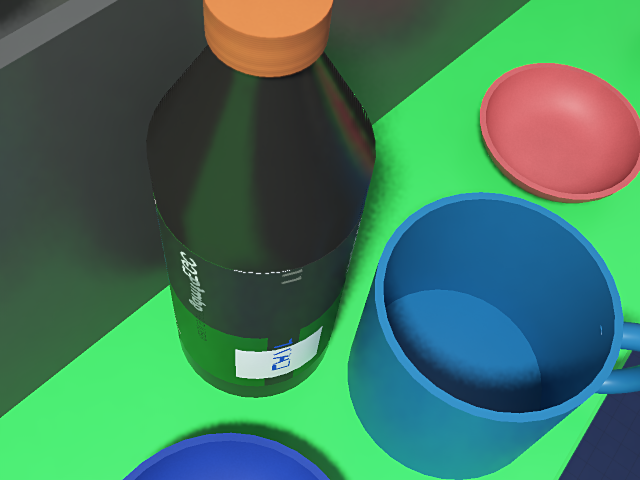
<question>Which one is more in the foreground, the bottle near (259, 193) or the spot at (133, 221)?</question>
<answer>the bottle near (259, 193)</answer>
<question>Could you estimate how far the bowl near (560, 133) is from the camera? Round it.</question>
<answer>16 in</answer>
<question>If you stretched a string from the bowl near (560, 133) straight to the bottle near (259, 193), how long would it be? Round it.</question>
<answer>10 in</answer>
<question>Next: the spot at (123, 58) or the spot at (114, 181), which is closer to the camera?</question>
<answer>the spot at (123, 58)</answer>
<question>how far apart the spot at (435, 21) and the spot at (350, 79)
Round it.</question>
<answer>2 in</answer>
